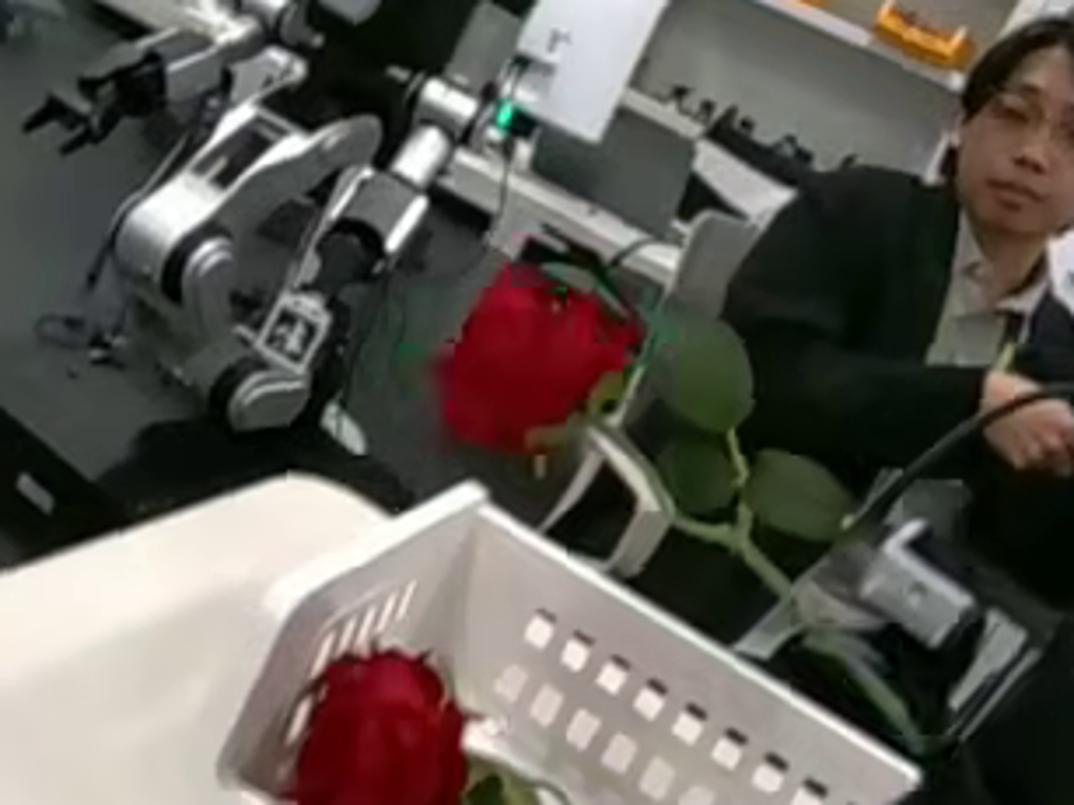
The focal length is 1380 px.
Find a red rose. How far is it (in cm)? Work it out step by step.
Location: (383, 768)
Opposite edges: (301, 744), (464, 783)
Size in pixels = √((464 − 301)² + (783 − 744)²) = 168 px
True size ≈ 7.6 cm
Depth = focal length × true size ÷ size in pixels = 1380 × 7.6 ÷ 168 = 62.4 cm
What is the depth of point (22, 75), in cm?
518.3
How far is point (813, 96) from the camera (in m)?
5.029
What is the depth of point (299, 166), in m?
2.148
